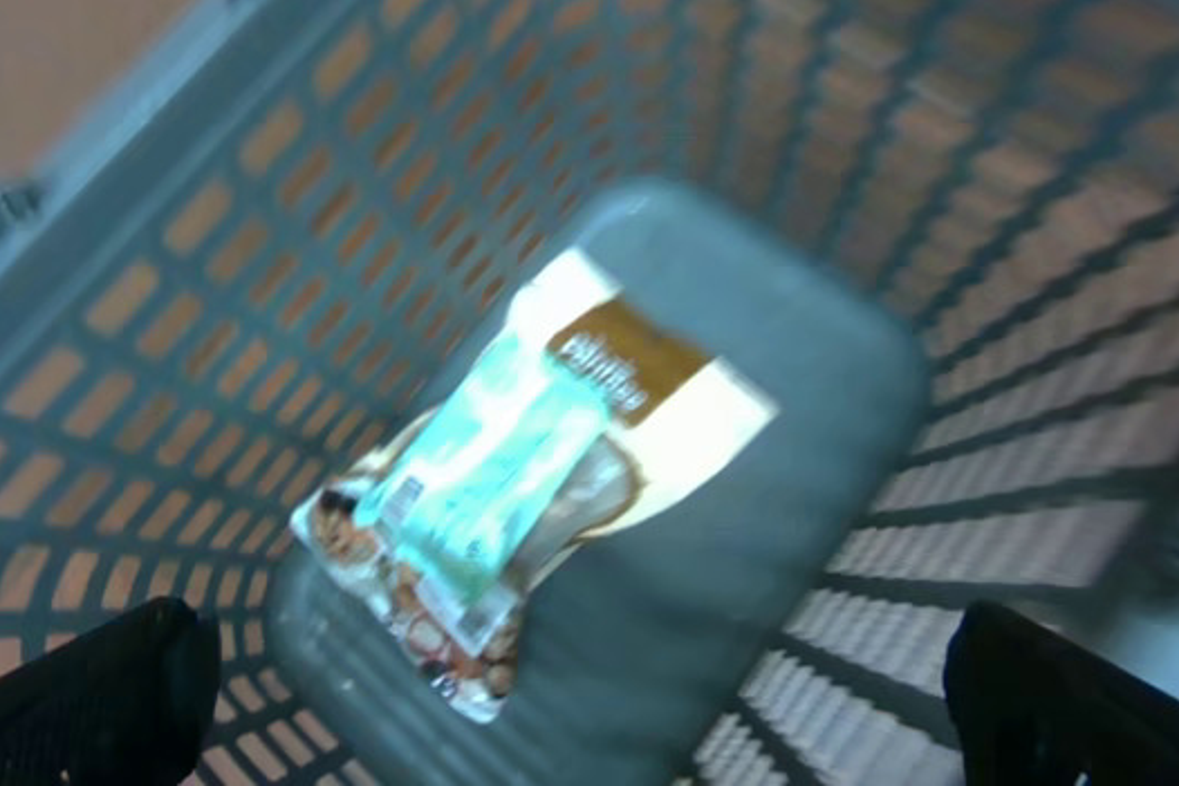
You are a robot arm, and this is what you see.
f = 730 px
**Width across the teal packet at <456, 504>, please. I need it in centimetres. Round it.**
7

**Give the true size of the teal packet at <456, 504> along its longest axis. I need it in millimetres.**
122

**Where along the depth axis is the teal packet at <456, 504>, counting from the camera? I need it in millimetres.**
351

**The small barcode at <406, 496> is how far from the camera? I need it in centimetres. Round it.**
36

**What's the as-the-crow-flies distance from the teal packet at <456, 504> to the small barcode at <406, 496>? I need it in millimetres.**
26

